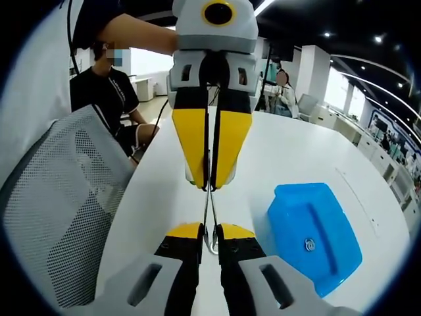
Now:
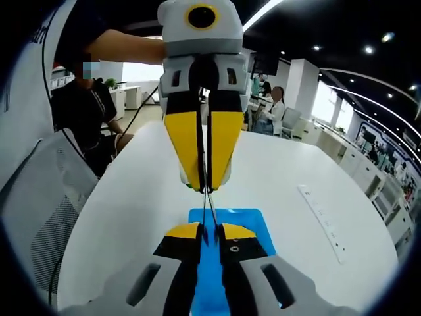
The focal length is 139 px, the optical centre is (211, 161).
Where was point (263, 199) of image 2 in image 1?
[314, 177]
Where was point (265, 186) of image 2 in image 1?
[312, 166]
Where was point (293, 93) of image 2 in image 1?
[306, 79]
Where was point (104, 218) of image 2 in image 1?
[155, 213]
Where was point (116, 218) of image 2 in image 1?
[174, 211]
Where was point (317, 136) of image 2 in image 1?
[332, 123]
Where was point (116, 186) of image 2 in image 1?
[162, 172]
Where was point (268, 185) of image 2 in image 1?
[313, 165]
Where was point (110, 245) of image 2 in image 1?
hidden
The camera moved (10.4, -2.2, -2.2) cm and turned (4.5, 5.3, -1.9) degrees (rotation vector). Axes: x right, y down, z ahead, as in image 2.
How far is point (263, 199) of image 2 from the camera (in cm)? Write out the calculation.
Match in image 1: (314, 177)
Lens distortion: too large to triangulate
Depth by eye ≈ 32.1 cm
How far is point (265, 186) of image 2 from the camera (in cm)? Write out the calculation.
Match in image 1: (312, 166)
Lens distortion: too large to triangulate
Depth by eye ≈ 36.4 cm
